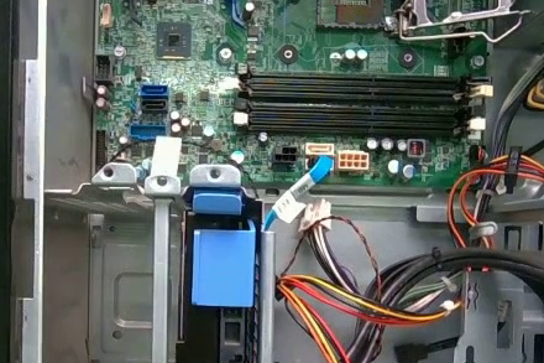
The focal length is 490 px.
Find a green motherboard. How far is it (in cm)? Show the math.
Pixel: (179, 30)
Endpoints: (97, 63), (486, 68)
Apparent size = sqrt((486 - 97)^2 + (68 - 63)^2) = 389 px
Actual size ≈ 24.2 cm
Depth = focal length * actual size / apparent size = 490 * 24.2 / 389 = 30.5 cm
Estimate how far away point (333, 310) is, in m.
0.312
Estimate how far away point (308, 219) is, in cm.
30.5
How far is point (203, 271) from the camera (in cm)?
16.7
